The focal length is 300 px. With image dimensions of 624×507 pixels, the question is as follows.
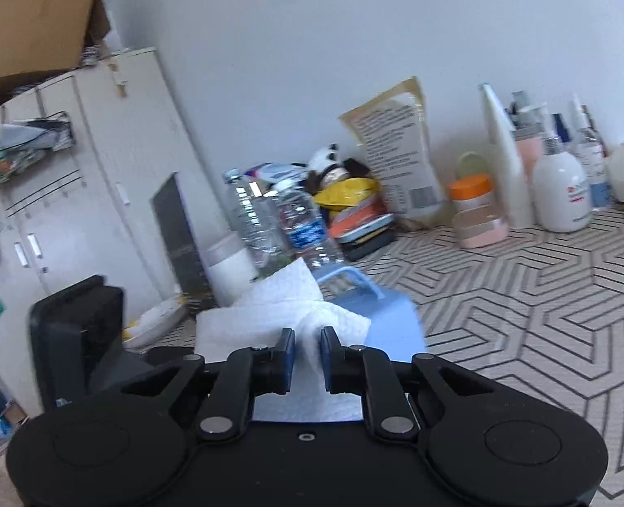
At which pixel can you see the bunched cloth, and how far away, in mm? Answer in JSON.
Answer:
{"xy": [271, 310], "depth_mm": 134}

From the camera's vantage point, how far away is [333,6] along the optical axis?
49.8 centimetres

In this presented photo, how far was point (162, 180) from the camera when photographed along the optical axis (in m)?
1.020

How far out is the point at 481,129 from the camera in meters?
0.421

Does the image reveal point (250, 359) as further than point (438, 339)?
No

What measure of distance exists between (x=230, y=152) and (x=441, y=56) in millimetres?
739

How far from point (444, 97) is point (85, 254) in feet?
3.509

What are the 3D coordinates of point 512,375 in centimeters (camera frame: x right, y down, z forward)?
(12.7, 7.5, 15.2)

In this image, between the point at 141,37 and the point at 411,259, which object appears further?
the point at 141,37

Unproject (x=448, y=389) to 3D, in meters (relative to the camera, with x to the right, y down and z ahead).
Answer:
(0.034, 0.033, 0.065)

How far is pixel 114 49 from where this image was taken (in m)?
1.020

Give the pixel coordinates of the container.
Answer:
[390, 323]

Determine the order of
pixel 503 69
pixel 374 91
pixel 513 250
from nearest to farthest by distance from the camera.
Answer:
pixel 513 250 → pixel 503 69 → pixel 374 91

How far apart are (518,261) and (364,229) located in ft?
0.831

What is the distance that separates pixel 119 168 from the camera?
0.905m

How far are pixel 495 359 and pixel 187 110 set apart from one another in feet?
4.017

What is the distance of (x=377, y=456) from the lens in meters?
0.047

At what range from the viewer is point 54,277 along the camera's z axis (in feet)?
2.390

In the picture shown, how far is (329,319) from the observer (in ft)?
0.421
